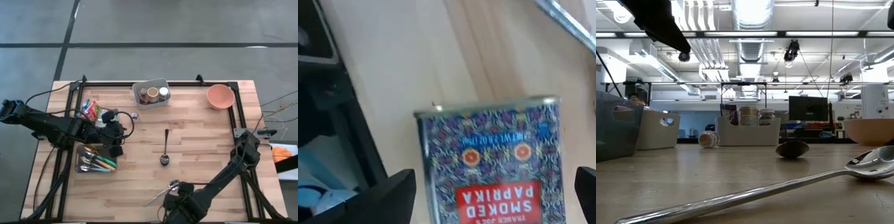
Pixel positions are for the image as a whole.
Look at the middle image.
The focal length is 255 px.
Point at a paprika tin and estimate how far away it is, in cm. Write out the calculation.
Pixel: (490, 183)
Endpoints: (428, 194), (562, 181)
Apparent size = √((562 − 428)² + (194 − 181)²) = 135 px
Actual size ≈ 6.0 cm
Distance = focal length × actual size ÷ apparent size = 255 × 6.0 ÷ 135 = 11.3 cm
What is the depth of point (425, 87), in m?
0.149
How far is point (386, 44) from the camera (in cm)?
14.5
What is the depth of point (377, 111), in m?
0.153
